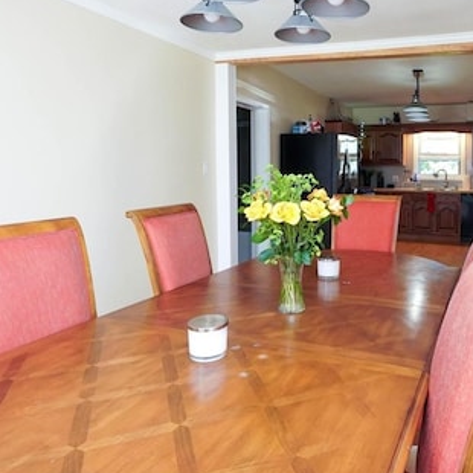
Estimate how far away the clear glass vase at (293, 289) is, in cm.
164.2
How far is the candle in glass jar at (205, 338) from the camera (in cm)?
121.6
